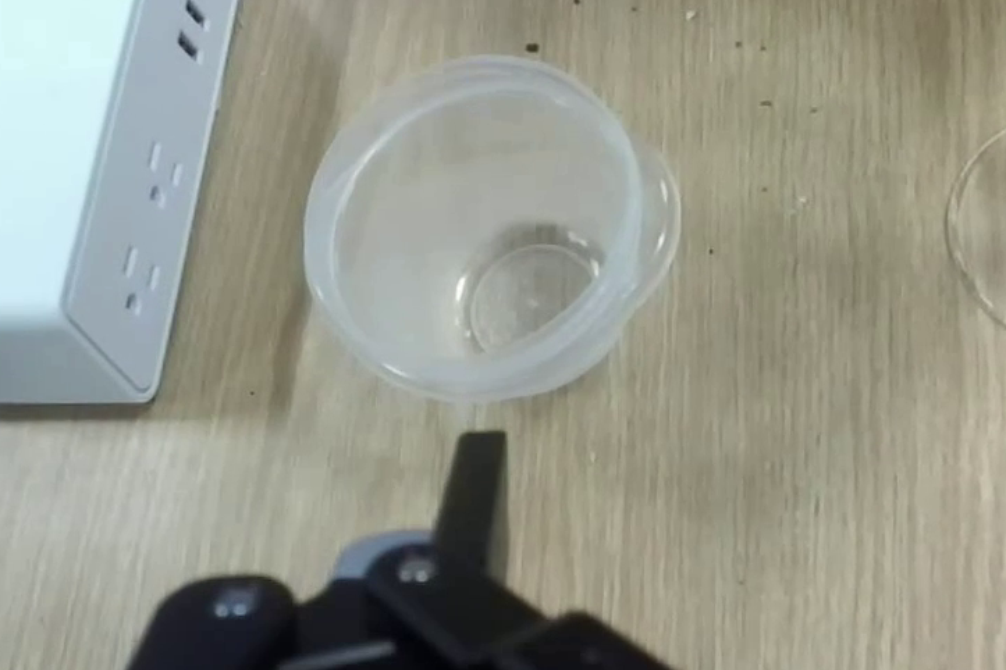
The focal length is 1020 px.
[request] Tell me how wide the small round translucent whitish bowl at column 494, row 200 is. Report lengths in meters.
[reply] 0.093
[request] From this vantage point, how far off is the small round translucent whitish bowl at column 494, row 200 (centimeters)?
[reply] 31.2
